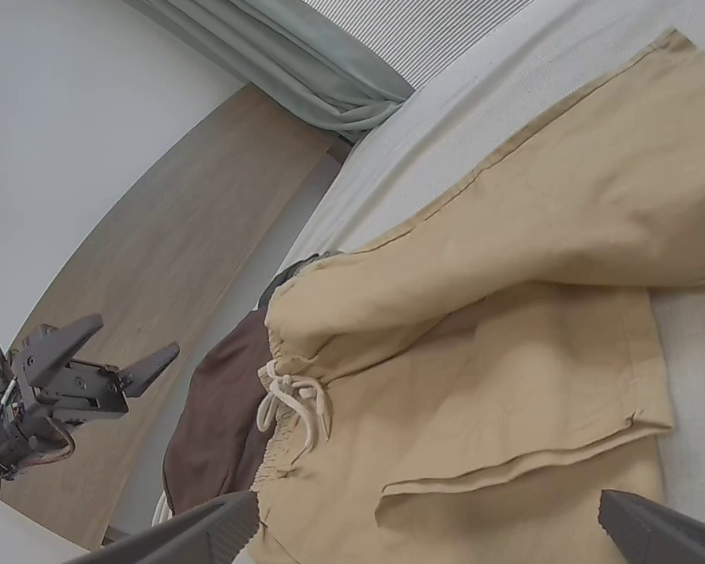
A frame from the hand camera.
Which is further off, the spot at (518, 275) or the spot at (313, 551)?

Ranking the spot at (518, 275) and the spot at (313, 551) by depth, the farther comes out as the spot at (313, 551).

Is the camera closer to the spot at (449, 173) than to the spot at (371, 201)?

Yes.

what is distance between the spot at (371, 201) and the spot at (511, 138)

The estimated distance from the spot at (511, 138) to the spot at (371, 201) is 308 mm.

The spot at (239, 157) and the spot at (483, 528): which is further from the camera?

Of the two, the spot at (239, 157) and the spot at (483, 528), the farther is the spot at (239, 157).

What's the straight distance from the spot at (483, 528) over to the spot at (239, 157)?

Measured point to point, the spot at (483, 528) and the spot at (239, 157) are 1220 mm apart.

